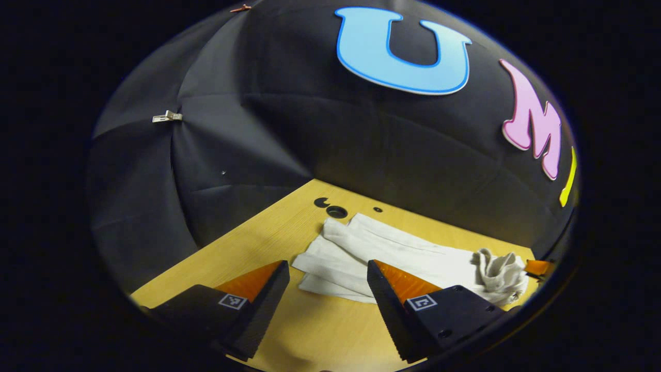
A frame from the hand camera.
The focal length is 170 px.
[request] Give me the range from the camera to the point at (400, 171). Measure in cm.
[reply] 38.7
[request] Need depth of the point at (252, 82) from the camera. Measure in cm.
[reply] 35.2
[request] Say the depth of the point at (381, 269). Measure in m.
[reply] 0.124
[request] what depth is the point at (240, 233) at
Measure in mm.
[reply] 274
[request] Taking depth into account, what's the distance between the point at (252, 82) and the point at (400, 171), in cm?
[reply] 51.2
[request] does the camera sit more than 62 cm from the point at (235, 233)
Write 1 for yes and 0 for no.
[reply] 0
